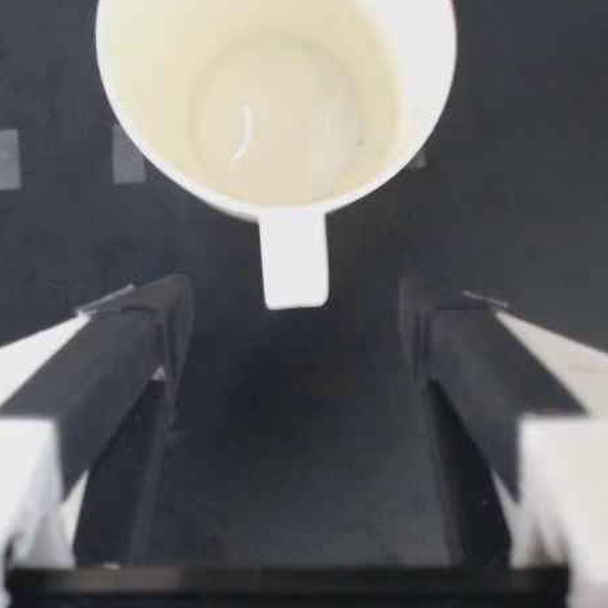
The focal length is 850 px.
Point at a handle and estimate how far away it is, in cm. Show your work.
Location: (294, 254)
Opposite edges: (261, 262), (327, 257)
Size in the image = √((327 − 261)² + (262 − 257)²) = 66 px
Real size ≈ 1.6 cm
Depth = focal length × real size / size in the image = 850 × 1.6 / 66 = 20.6 cm
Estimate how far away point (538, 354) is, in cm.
8.5
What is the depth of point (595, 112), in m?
0.275
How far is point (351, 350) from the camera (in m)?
0.270
